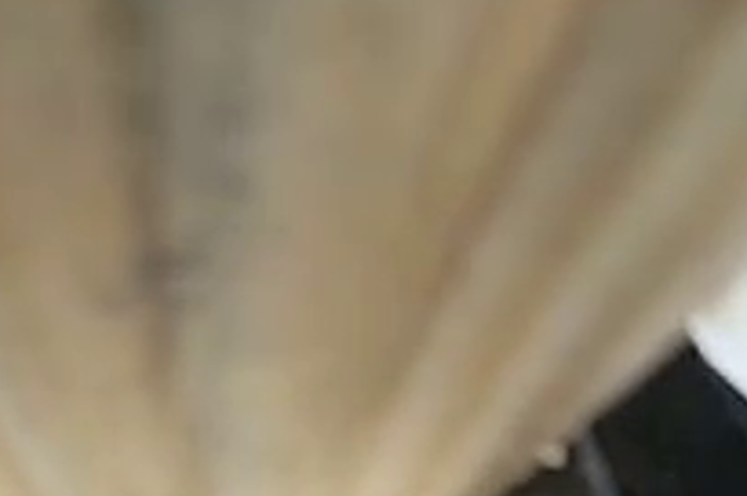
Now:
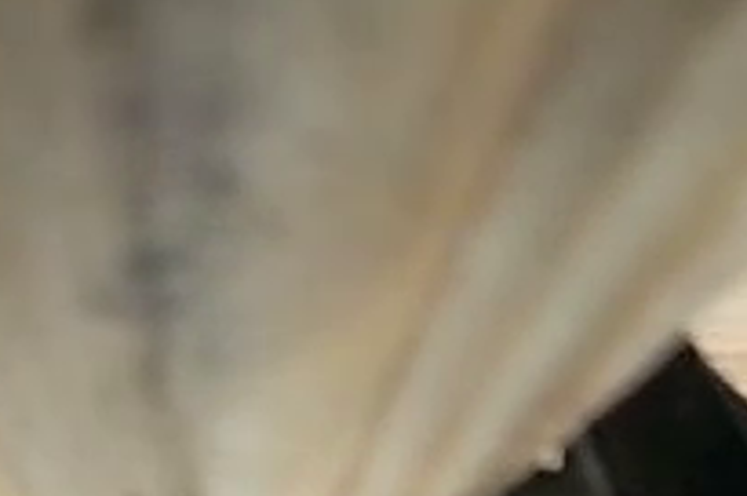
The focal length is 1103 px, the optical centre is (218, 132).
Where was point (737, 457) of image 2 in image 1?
on the gripper
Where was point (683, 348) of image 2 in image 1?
on the gripper
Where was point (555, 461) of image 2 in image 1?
on the gripper
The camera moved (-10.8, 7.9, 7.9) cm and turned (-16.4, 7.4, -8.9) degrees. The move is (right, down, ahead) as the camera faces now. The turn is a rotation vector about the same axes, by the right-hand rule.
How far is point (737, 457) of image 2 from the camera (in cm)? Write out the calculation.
In image 1: it moves with the camera, so can't triangulate
Depth ≈ 6.4 cm
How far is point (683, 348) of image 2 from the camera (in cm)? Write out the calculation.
In image 1: it moves with the camera, so can't triangulate
Depth ≈ 7.0 cm
